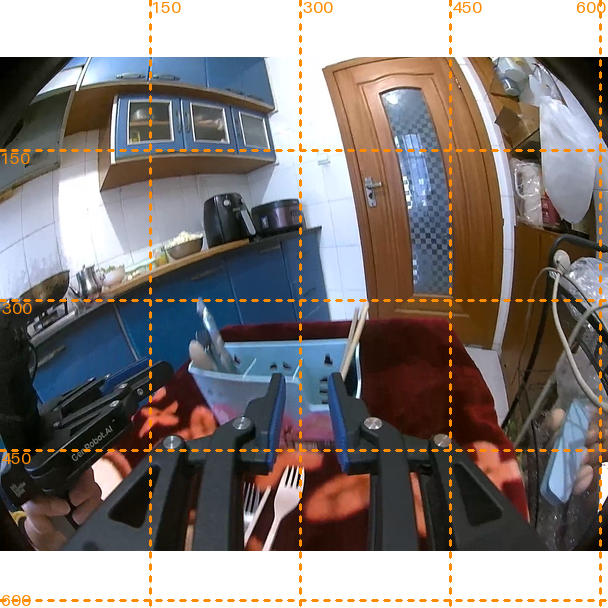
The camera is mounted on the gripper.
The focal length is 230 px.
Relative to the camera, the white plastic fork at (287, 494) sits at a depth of 7.4 inches.
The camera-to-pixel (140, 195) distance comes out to 34.7 inches.
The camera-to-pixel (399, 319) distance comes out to 19.2 inches.
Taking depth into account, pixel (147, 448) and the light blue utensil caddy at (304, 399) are 10.7 inches apart.
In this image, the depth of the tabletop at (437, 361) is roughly 12.8 inches.
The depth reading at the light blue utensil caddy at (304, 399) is 8.1 inches.
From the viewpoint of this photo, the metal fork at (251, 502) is 7.1 inches away.
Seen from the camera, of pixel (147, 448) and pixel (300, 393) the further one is pixel (147, 448).
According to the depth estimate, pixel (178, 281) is 27.8 inches from the camera.
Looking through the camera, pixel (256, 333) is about 21.8 inches away.
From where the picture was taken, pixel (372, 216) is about 48.2 inches away.
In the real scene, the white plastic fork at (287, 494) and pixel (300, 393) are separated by 4.4 inches, point to point.
